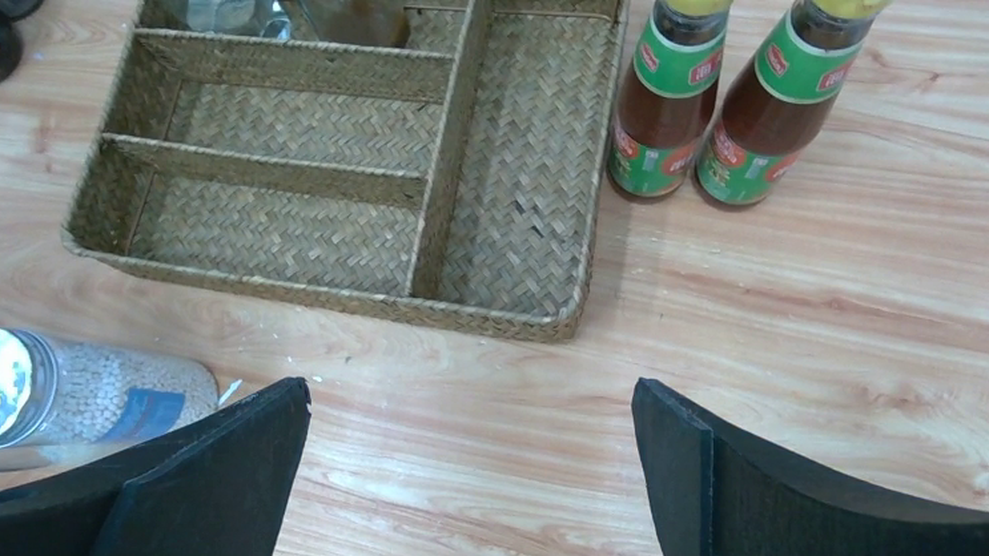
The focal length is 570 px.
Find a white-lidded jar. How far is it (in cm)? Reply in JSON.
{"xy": [32, 389], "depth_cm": 26.7}
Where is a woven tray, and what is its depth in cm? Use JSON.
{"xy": [361, 180], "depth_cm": 38.0}
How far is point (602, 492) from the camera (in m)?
0.364
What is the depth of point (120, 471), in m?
0.085
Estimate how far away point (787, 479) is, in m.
0.080
